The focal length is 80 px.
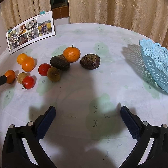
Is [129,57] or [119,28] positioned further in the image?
[119,28]

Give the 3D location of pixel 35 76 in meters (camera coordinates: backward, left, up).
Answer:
(-0.160, 0.112, 0.018)

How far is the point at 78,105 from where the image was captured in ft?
0.383

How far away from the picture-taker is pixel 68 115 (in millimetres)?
109

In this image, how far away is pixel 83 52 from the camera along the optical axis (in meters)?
0.199

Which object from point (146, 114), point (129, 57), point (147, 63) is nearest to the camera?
point (146, 114)

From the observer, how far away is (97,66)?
152 millimetres

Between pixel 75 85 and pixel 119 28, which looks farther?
pixel 119 28

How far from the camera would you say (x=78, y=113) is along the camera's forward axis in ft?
0.361

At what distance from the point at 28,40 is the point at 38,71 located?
11.95 inches

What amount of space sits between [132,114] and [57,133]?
0.337 ft

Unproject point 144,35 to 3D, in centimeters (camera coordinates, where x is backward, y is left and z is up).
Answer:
(-47.9, -57.3, 46.9)

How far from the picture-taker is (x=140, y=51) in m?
0.212

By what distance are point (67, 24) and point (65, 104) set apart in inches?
16.92

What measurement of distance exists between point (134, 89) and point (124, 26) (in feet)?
2.150

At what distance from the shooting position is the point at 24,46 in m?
0.295

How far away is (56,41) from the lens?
263mm

